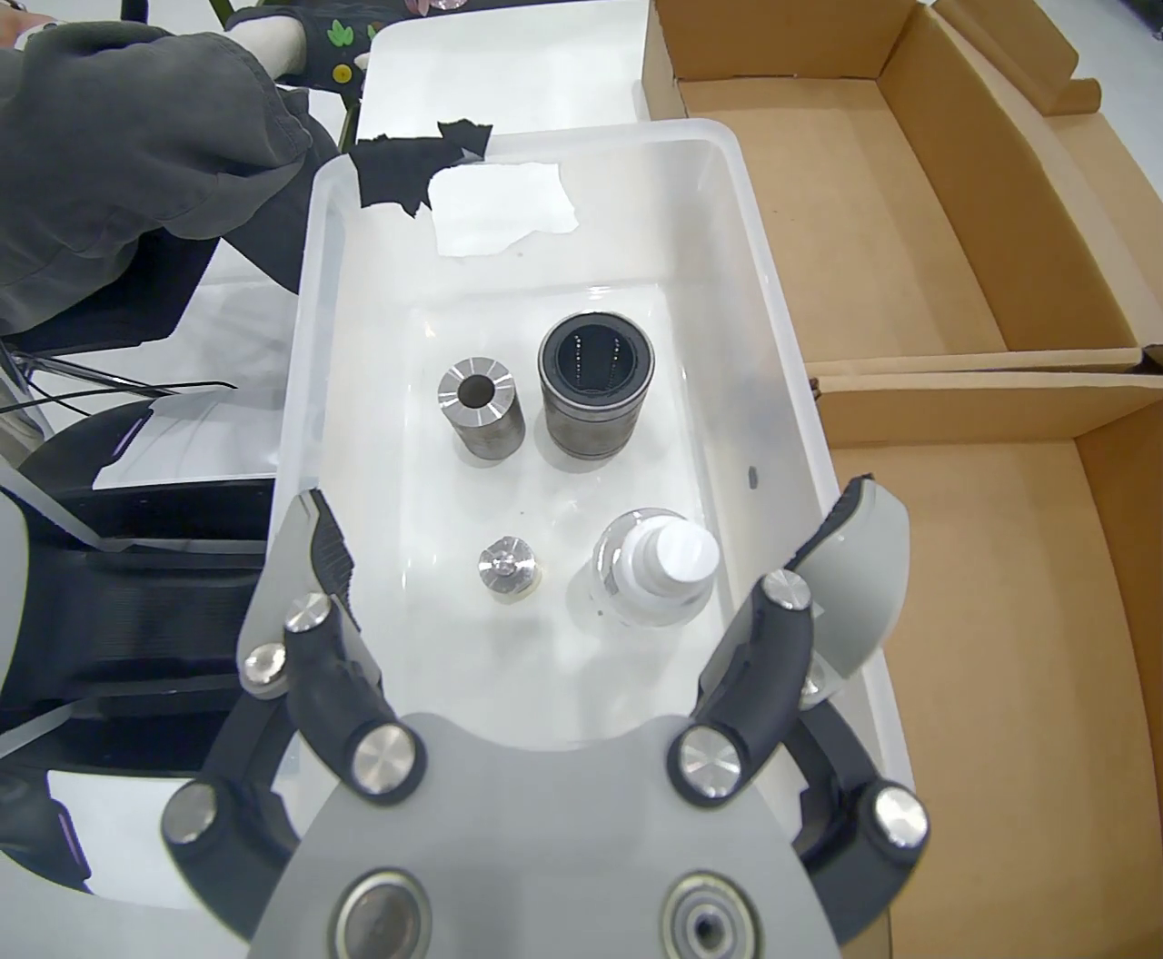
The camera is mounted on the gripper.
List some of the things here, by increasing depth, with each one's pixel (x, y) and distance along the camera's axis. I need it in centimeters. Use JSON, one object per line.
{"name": "small metal part", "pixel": [709, 762], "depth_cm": 5.5}
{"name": "small metal part", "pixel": [385, 756], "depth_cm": 5.6}
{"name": "small metal part", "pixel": [191, 811], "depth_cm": 6.1}
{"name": "small metal part", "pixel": [902, 818], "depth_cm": 6.2}
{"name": "small metal part", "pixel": [265, 664], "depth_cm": 7.9}
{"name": "small metal part", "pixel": [785, 588], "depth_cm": 8.2}
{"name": "small metal part", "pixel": [508, 568], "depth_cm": 19.5}
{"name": "metal cylinder with hole", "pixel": [478, 396], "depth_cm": 21.9}
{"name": "metal cylinder with hole", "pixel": [596, 370], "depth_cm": 22.5}
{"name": "white plastic bin", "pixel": [467, 596], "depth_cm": 23.3}
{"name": "black chair", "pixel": [148, 301], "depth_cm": 45.0}

